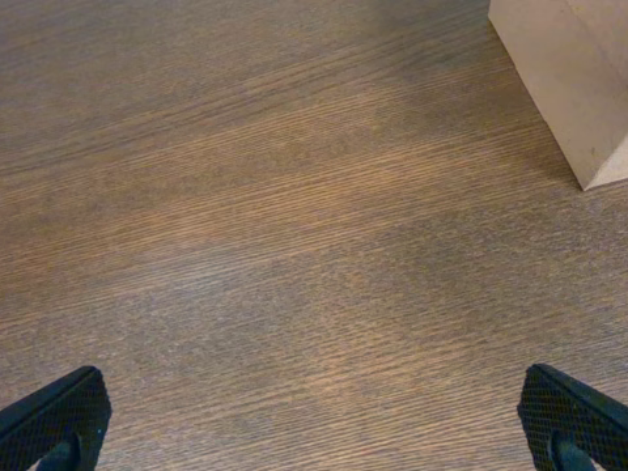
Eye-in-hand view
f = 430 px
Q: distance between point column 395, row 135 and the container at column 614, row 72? Roughly 107 millimetres in a straight line.
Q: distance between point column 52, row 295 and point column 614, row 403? Roughly 264 millimetres in a straight line.
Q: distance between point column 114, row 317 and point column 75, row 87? Roughly 189 millimetres in a straight line.
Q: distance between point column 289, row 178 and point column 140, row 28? Roughly 194 millimetres in a straight line.
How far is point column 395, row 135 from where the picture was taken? It's roughly 243 millimetres from the lens.
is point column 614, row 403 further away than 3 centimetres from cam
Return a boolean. true
